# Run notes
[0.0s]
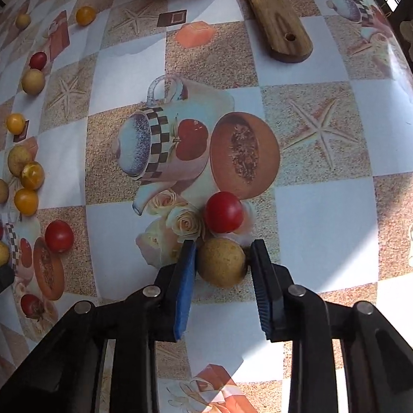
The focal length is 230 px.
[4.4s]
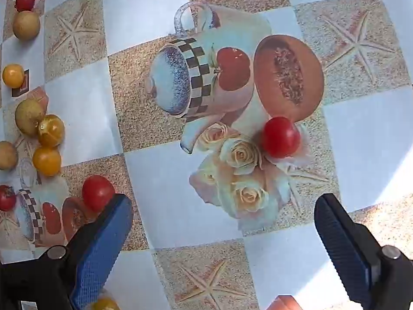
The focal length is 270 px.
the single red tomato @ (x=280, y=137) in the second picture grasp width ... 0.022 m.
